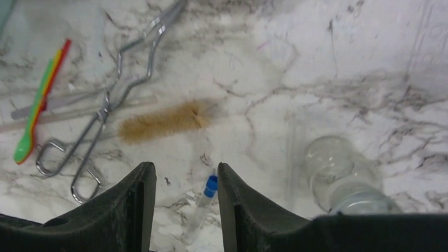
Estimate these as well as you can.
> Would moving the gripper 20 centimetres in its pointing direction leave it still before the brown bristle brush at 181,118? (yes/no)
No.
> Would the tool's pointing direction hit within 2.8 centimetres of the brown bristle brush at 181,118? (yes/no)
No.
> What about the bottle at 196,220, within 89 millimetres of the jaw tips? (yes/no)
No.
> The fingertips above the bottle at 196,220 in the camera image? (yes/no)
Yes.
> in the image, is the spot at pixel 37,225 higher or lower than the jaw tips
Lower.
